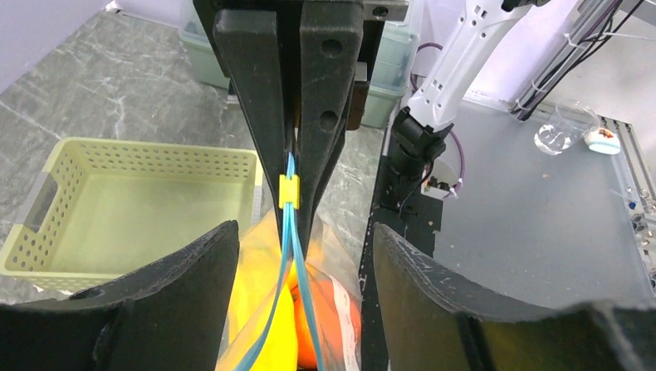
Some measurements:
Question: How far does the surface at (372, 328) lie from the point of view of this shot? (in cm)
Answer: 50.9

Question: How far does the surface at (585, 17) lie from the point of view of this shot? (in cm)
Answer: 65.7

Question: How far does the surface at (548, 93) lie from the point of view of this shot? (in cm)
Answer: 77.8

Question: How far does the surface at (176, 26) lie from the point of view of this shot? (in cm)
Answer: 85.5

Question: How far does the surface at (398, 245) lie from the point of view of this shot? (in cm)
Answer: 11.5

